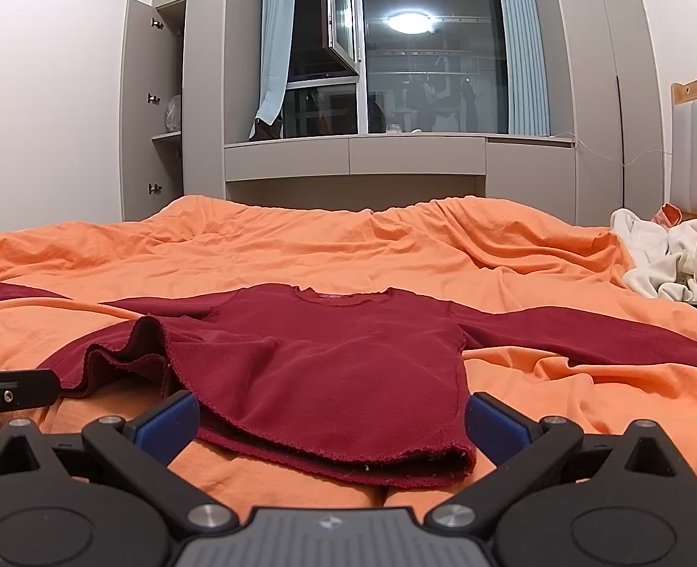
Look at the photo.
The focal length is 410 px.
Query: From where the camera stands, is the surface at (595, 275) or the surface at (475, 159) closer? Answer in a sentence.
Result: When the surface at (595, 275) and the surface at (475, 159) are compared by distance to the camera, the closer is the surface at (595, 275).
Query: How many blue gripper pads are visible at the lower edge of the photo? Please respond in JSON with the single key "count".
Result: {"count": 2}
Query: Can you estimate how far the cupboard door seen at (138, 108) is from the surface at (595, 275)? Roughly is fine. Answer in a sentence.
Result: A straight line from the surface at (595, 275) to the cupboard door seen at (138, 108) would be 2375 mm long.
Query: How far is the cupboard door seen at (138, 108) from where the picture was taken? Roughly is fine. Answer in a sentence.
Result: The cupboard door seen at (138, 108) sits 2037 mm from the camera.
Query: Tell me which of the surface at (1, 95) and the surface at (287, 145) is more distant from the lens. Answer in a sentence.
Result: In this photo, of the surface at (1, 95) and the surface at (287, 145), the more distant one is the surface at (287, 145).
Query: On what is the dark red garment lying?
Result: On the orange bedding
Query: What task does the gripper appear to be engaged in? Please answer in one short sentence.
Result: The gripper appears to be handling a long-sleeved garment laid out on a bed, possibly to fold or straighten it.
